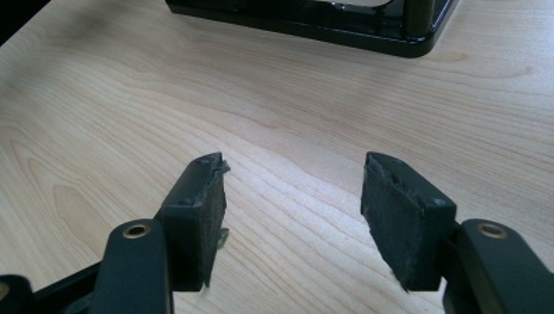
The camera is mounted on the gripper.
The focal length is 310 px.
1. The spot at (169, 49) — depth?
Around 29.4 cm.
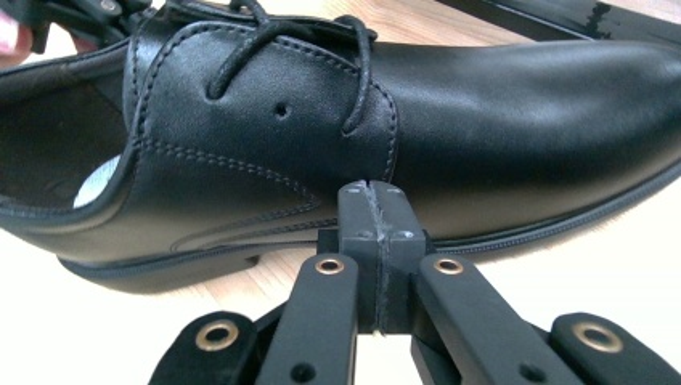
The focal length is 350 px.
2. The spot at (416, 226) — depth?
Around 8.1 cm.
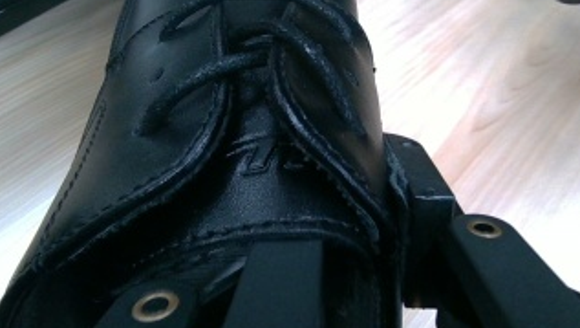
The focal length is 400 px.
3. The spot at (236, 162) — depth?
Around 7.6 cm.
